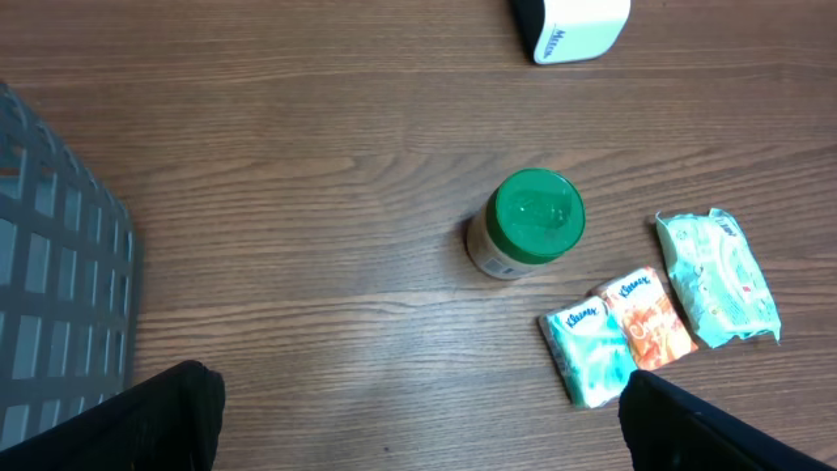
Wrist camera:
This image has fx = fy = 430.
By how much, and which way, is the teal packet @ (716, 275) off to the side of the gripper?
right 10.0 in
Tell me how far into the scene the teal packet @ (716, 275) sits, measured from the camera.
14.2 in
